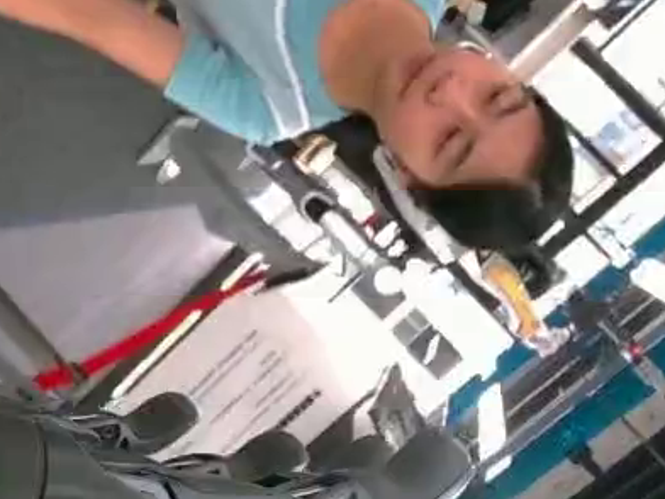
**Let me know the depth of the surface at (316, 328). In m, please.**
around 6.91 m

**Depth of the surface at (375, 60) from the viewer in m?**
around 0.82 m

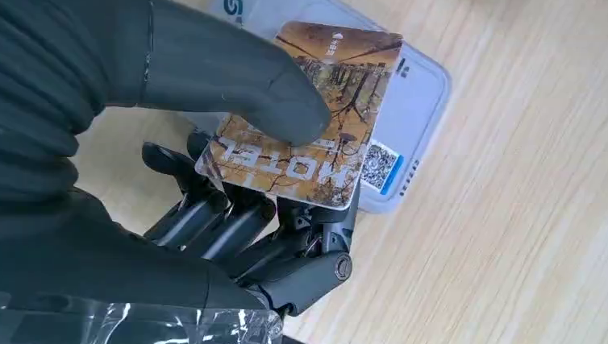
**Let me know the depth of the surface at (539, 32). In m, please.**
around 0.22 m

**Depth of the surface at (123, 174) from the viewer in m?**
around 0.19 m

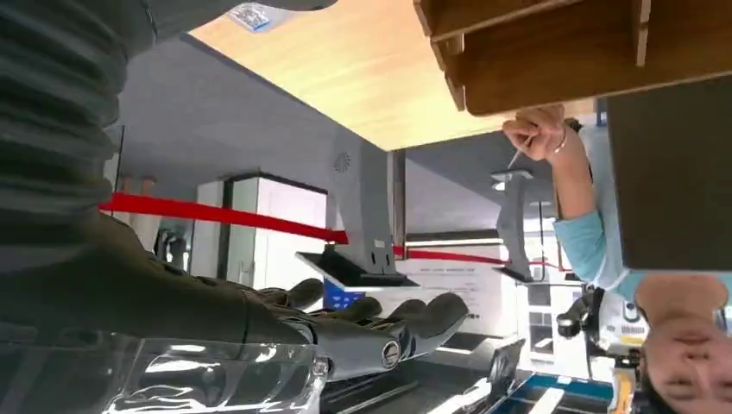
**Let me know the depth of the surface at (224, 252). In m, please.**
around 3.63 m

**Depth of the surface at (159, 135) from the viewer in m?**
around 2.61 m

